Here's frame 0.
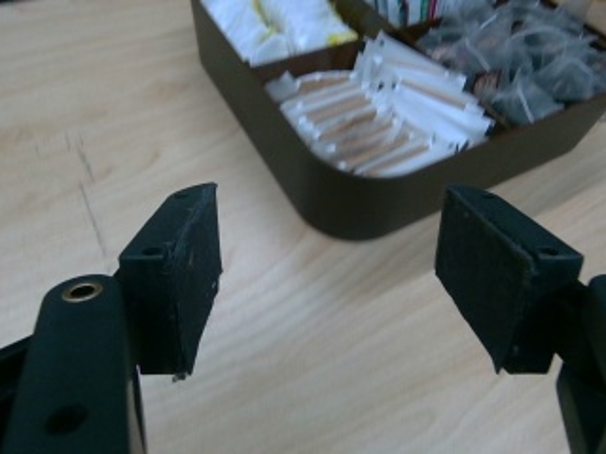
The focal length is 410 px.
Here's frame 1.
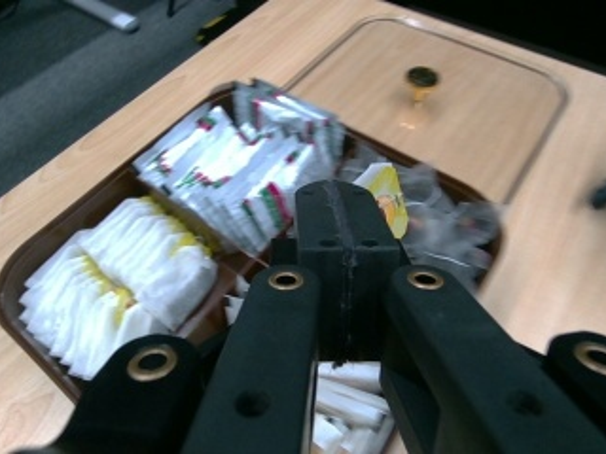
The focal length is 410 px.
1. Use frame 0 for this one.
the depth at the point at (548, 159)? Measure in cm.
30.4 cm.
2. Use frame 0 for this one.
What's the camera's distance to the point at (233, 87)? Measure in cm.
29.1 cm.
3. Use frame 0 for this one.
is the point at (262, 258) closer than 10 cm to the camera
Nope.
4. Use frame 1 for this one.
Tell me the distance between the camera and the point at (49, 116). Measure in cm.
144.6 cm.
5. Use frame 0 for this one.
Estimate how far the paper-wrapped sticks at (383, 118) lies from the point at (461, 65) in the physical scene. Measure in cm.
7.5 cm.
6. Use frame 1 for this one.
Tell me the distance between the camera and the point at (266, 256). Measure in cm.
27.6 cm.
